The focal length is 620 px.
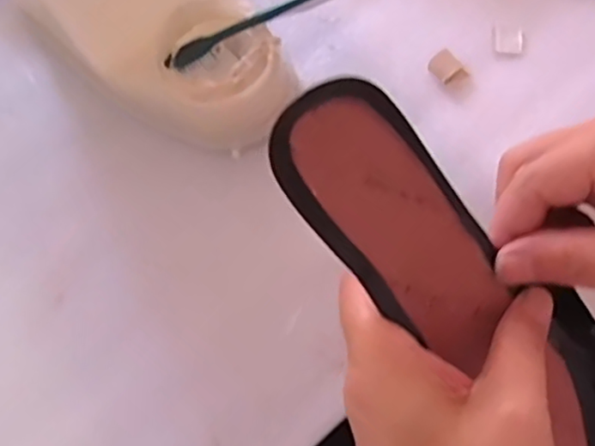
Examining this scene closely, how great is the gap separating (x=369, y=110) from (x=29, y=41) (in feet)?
0.98

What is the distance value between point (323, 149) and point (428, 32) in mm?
194

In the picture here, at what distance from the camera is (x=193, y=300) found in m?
0.35

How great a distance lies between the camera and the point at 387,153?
238mm

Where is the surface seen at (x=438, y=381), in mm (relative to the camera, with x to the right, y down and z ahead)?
(53, 58, 234)

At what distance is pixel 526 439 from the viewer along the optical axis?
0.22 m

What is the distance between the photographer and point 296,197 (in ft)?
0.77

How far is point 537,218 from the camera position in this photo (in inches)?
9.75

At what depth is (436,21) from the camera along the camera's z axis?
0.39 m

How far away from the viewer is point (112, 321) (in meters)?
0.36

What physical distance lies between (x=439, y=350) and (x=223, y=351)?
13.1 cm

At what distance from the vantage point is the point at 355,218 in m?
0.24

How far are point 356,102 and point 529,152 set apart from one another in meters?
0.09

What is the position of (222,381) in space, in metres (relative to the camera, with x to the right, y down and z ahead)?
(-0.036, 0.080, 0.341)

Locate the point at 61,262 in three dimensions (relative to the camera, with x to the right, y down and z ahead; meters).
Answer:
(-0.125, 0.019, 0.369)

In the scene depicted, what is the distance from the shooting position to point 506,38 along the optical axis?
37.6 centimetres

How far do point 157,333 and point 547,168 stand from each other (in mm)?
220

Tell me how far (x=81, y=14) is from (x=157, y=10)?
3.9cm

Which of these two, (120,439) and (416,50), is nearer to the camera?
(120,439)
